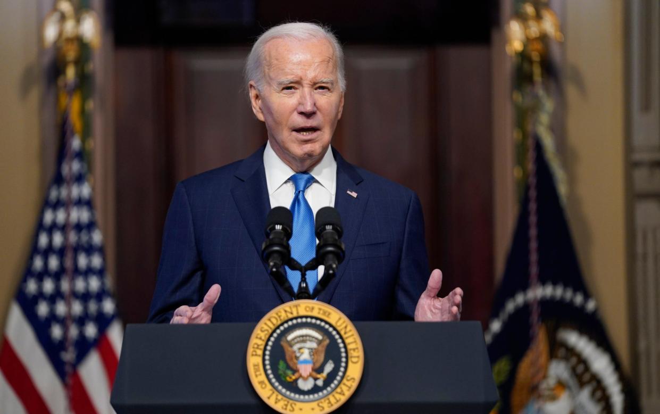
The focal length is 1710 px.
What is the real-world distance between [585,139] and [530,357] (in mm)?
1242

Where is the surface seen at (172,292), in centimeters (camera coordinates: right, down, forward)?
(-39, 21, 418)

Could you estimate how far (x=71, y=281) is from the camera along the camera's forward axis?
8.09 metres

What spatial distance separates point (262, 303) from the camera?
4.09 m

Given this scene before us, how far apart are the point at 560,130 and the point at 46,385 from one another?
2.81 m

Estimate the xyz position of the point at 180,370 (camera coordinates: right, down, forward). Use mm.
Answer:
(-276, 302, 3170)

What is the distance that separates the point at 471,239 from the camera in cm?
906

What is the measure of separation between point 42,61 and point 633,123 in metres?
2.95

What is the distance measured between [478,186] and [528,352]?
1.27 m

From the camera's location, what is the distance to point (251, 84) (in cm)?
455

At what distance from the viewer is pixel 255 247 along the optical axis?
4227 millimetres

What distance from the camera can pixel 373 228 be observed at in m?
4.37

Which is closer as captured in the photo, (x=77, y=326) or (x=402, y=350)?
(x=402, y=350)

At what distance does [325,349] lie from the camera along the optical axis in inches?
122

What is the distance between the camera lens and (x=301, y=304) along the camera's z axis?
10.2 feet

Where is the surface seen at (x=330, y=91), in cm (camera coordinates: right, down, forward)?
(0, -29, 429)

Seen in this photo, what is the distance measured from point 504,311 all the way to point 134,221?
2040mm

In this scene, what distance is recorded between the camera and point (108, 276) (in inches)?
322

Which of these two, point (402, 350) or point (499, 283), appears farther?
point (499, 283)

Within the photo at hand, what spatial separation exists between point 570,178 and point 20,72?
110 inches

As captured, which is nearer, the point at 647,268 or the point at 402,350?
the point at 402,350
